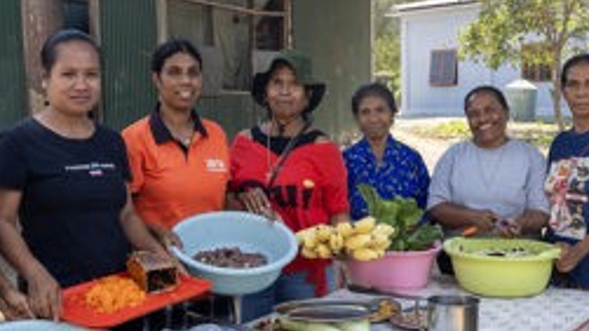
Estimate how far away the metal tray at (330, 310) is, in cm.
233.2
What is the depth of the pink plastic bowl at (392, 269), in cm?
285.7
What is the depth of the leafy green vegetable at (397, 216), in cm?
291.6
